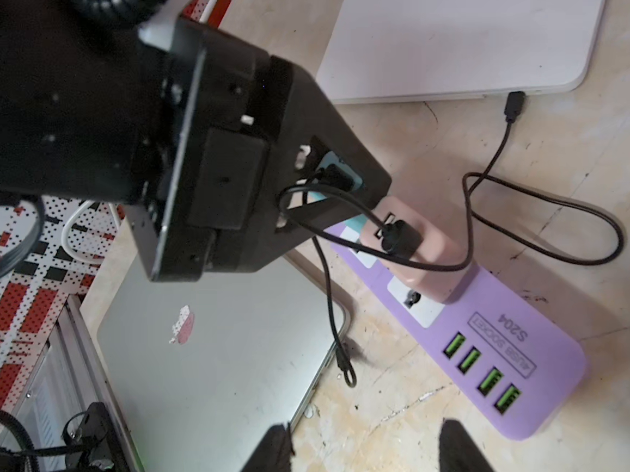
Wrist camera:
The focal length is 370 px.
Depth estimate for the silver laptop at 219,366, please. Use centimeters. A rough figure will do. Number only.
31

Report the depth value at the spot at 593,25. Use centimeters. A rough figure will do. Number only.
18

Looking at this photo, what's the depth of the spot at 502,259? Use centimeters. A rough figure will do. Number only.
19

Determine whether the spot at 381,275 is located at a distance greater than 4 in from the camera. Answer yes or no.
yes

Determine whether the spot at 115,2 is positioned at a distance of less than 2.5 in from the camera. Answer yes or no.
no

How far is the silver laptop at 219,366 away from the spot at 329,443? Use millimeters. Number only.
118

